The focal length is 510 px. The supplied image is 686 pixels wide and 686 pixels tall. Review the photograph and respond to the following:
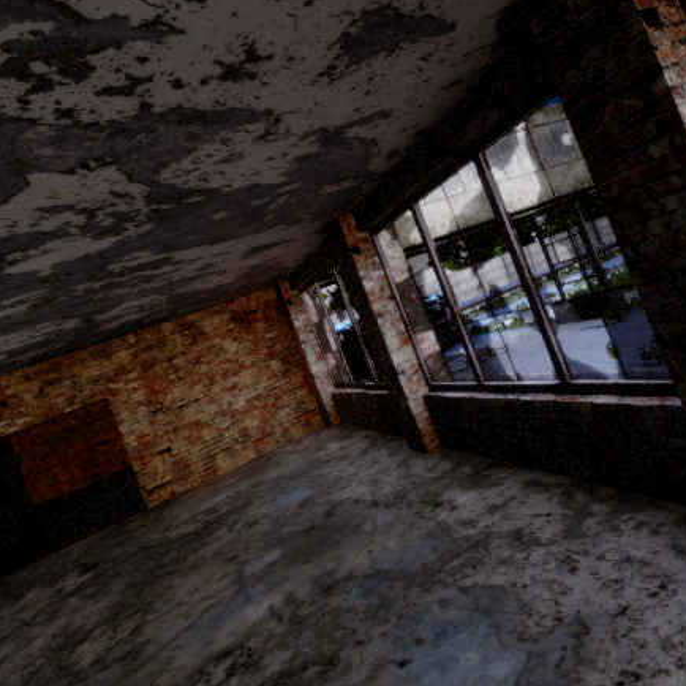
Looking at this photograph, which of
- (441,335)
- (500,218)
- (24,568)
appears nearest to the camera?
(500,218)

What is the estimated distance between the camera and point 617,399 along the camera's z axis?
3453 millimetres

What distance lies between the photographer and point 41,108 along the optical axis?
2201 millimetres

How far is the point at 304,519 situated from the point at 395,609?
8.60 ft

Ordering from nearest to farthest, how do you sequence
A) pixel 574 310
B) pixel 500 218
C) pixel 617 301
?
pixel 500 218 < pixel 617 301 < pixel 574 310

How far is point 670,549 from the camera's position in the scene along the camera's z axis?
9.44ft

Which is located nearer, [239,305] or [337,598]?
[337,598]

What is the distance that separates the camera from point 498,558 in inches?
141

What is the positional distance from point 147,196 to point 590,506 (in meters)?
3.86

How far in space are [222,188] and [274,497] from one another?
486cm

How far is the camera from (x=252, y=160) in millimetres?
3540

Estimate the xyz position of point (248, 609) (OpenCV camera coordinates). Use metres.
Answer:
(-0.73, 2.13, 4.54)

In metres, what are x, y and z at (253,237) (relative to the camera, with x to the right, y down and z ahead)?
(-1.01, -1.25, 5.93)

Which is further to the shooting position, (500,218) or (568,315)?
(568,315)

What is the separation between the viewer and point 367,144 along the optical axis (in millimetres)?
4002

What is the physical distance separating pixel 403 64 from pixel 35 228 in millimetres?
2604

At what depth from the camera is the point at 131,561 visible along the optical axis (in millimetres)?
7341

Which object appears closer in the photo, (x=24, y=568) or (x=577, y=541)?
(x=577, y=541)

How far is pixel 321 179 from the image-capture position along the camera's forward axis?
4541 millimetres

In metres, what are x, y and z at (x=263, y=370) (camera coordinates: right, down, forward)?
(-1.61, 0.51, 11.03)

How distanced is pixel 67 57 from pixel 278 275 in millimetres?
7919

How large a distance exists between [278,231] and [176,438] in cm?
593

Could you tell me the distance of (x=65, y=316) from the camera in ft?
21.9
